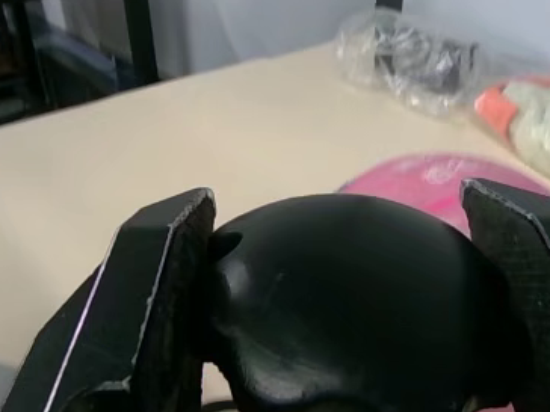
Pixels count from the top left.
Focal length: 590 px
Give me the range from the camera to the rounded black handle seen at (342,316). Give it in m. Answer: 0.072 m
Give me the range from the camera to the surface at (511,116). Give it in m. Answer: 0.624 m
Give me the range from the camera to the surface at (386,301). Give it in m. Answer: 0.073 m
